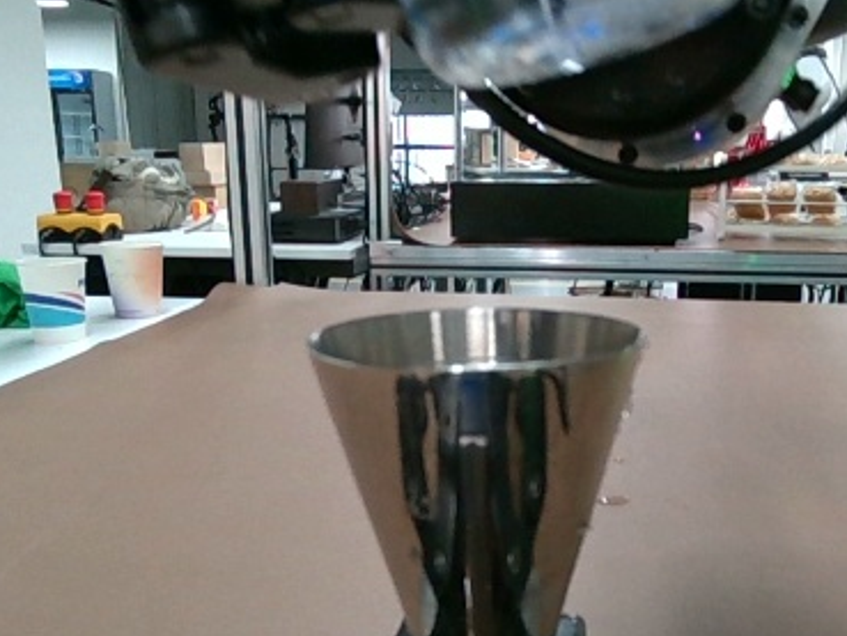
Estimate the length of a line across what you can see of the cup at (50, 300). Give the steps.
Actual size ≈ 5.8 cm
Edge pixels: (27, 301), (84, 299)
Size in the image = √((84 − 27)² + (301 − 299)²) = 57 px
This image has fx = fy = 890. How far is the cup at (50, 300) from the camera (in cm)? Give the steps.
Distance = focal length × actual size / size in the image = 890 × 5.8 / 57 = 90.6 cm
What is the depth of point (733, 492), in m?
0.520
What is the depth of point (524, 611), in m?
0.123
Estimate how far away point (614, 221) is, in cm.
179.4
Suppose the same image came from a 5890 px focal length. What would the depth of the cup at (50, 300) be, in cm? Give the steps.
Distance = focal length × actual size / size in the image = 5890 × 5.8 / 57 = 599.3 cm
